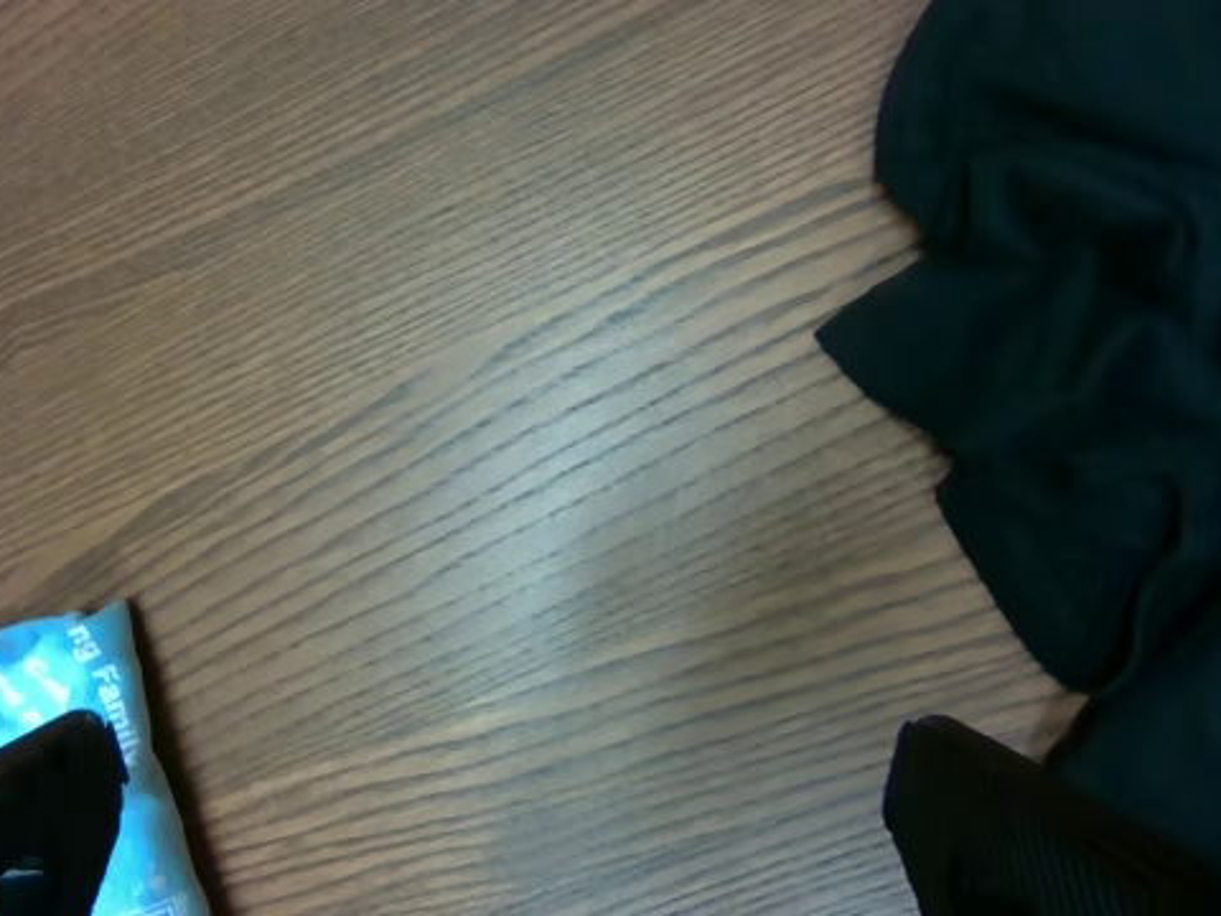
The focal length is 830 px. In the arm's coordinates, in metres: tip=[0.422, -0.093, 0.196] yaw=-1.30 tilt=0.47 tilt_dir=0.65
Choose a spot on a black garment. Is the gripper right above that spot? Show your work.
Black garment: at (1089, 342)
Going straight down, the gripper lands at: (609, 555)
Error right in the image ≈ 0.143 m
Error up in the image ≈ 0.071 m
Image right, in the arm's axes = (cos(yaw), sin(yaw)) = (cos(-1.30), sin(-1.30)) = (0.267, -0.964)
Image up, in the arm's axes = (-sin(yaw), cos(yaw)) = (0.964, 0.267)
Move = error right * image right + error up * image up = 0.143 * (0.267, -0.964) + 0.071 * (0.964, 0.267) = (0.107, -0.119) m
Goal = tip + move = (0.422, -0.093) + (0.107, -0.119) = (0.529, -0.212) m
Distance to move = sqrt(0.107^2 + (-0.119)^2) = 0.160 m
Lined up (within 0.02 m)? 0.160 >= 0.02, so no
